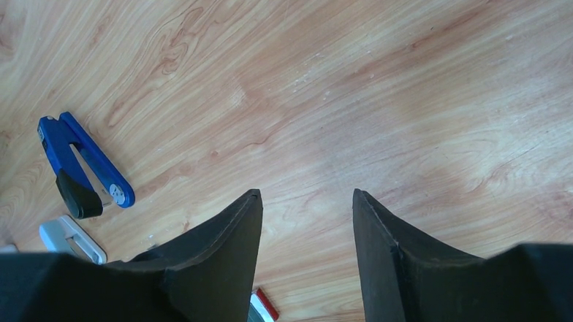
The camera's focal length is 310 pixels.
the stapler seen at <65, 139> along-axis offset from the jaw tips (m): 0.181
the stapler seen at <65, 139> left-right relation to gripper: left
